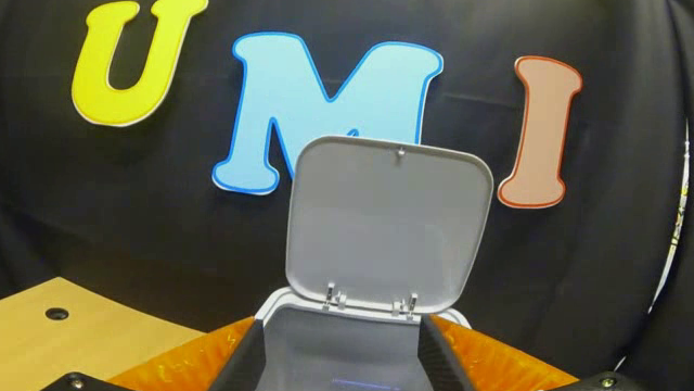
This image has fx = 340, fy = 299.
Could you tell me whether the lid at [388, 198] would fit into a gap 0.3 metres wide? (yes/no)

Yes

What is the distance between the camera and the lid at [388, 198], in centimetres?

30.5 centimetres.

